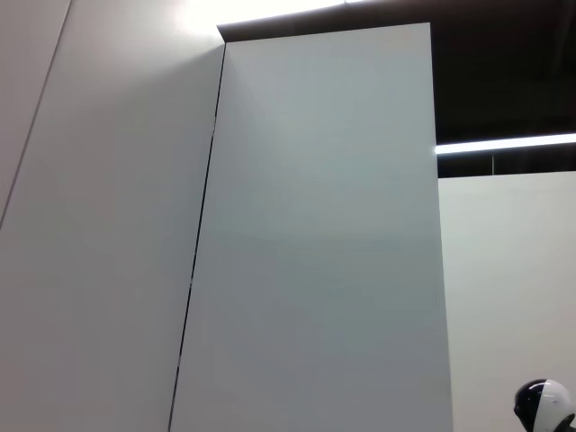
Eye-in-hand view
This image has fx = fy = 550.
1. Which object lies further away from the lens, point [139, 139] or point [572, 118]?
a. point [572, 118]
b. point [139, 139]
a. point [572, 118]
2. Which object lies further away from the lens, point [559, 343] or point [316, 322]?
a. point [316, 322]
b. point [559, 343]
b. point [559, 343]
3. Which object lies further away from the lens, point [289, 283] or point [541, 267]?
a. point [289, 283]
b. point [541, 267]
b. point [541, 267]
4. What's the camera depth reading for point [445, 357]?
a. 77 centimetres
b. 148 centimetres
c. 286 centimetres
d. 552 centimetres
a. 77 centimetres
5. what's the real distance point [445, 357] to point [559, 343]
a. 205 centimetres
b. 359 centimetres
a. 205 centimetres
6. Straight-line distance, point [316, 322] to point [139, 139]?
a. 24 centimetres
b. 37 centimetres
c. 89 centimetres
d. 58 centimetres
b. 37 centimetres
